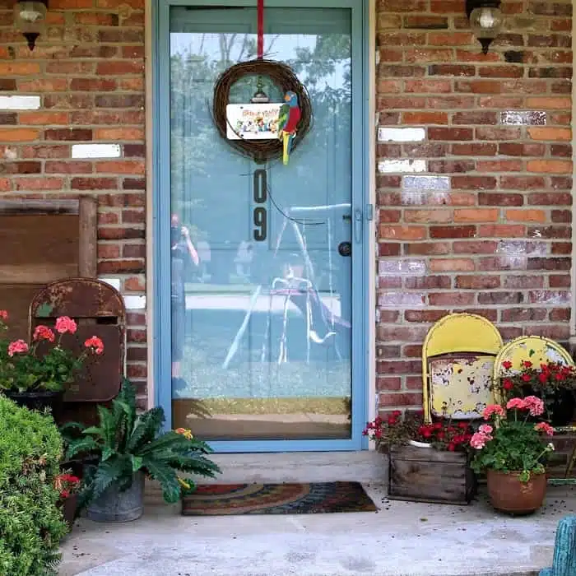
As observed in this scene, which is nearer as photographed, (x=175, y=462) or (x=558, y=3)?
(x=175, y=462)

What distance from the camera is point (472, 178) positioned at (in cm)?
466

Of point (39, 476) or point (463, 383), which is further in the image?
point (463, 383)

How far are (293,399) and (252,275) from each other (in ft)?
2.31

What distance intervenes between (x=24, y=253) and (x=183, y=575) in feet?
6.50

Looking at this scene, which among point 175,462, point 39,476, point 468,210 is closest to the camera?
point 39,476

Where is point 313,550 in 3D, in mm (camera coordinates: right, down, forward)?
(102, 1066, 3613)

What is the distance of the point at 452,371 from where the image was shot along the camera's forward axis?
458 cm

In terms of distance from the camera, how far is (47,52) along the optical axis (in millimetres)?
4543

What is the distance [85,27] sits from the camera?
4.54m

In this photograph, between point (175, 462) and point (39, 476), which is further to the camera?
point (175, 462)

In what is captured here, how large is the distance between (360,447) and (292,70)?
2.04m

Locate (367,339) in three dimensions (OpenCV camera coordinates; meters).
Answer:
(0.42, 0.27, 4.72)

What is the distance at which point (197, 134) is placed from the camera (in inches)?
185

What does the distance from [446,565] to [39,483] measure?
5.15 ft

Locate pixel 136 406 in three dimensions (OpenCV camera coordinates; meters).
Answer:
(-0.78, 0.61, 4.54)

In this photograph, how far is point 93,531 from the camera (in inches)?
151

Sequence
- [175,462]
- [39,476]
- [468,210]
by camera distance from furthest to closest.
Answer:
[468,210], [175,462], [39,476]

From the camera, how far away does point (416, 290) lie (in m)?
4.65

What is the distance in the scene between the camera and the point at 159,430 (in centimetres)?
432

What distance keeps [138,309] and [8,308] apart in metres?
0.67

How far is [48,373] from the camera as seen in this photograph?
4020mm

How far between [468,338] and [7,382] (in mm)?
2295
